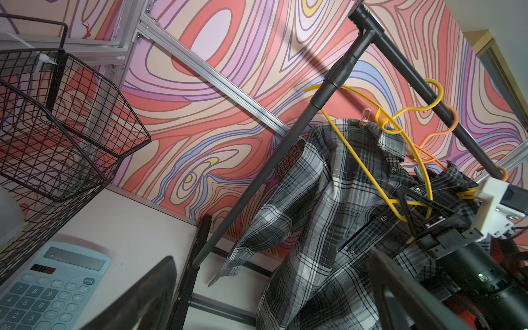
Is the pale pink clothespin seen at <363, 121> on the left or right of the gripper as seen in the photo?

Right.

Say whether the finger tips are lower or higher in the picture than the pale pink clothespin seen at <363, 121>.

Lower.

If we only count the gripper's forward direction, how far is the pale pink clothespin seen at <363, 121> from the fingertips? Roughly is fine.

About 34 centimetres.

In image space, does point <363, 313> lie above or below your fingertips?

Below.

